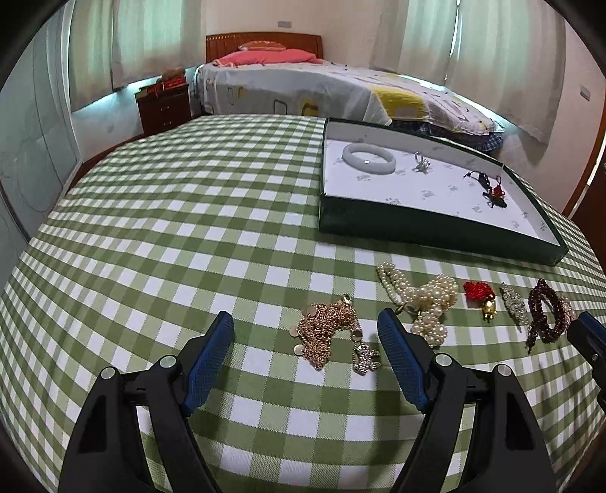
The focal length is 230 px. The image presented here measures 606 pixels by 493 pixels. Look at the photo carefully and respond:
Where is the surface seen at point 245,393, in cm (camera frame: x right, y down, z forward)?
(-3.1, 7.1, 10.0)

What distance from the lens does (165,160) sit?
0.872ft

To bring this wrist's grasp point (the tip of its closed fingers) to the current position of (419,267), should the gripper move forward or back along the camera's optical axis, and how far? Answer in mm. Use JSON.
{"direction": "forward", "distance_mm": 31}

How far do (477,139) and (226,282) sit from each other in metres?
1.372

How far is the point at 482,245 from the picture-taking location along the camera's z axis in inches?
6.60

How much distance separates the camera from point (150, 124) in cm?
139.1

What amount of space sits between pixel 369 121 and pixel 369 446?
0.584 m

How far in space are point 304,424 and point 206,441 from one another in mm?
51

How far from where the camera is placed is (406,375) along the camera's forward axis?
7.7 cm

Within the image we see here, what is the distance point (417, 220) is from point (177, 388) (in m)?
0.173

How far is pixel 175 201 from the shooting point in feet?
0.654

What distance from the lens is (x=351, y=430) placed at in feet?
0.293

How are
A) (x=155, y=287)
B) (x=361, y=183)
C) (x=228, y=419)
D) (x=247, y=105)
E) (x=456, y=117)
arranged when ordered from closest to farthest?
(x=228, y=419) < (x=155, y=287) < (x=361, y=183) < (x=456, y=117) < (x=247, y=105)

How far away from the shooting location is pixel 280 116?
380 millimetres

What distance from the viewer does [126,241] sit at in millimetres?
162

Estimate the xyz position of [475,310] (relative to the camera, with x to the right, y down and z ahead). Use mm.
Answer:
(127, 43, 137)

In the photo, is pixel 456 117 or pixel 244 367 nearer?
pixel 244 367

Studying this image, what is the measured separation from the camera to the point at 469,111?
909mm

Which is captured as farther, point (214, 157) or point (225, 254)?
point (214, 157)

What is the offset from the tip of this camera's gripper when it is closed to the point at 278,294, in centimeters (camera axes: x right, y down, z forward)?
(-1.7, -1.0, 1.1)

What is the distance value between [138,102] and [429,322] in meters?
2.166

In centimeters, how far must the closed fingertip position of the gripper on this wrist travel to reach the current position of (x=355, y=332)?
3.0

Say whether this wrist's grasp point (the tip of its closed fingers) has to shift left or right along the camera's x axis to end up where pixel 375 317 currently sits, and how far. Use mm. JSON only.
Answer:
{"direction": "right", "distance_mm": 43}

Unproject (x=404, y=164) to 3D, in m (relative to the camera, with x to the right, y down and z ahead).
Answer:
(0.132, -0.121, 0.277)

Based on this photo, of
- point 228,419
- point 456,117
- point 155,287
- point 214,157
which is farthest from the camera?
point 456,117

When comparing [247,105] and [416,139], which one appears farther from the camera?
[247,105]

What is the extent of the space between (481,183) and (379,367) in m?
0.329
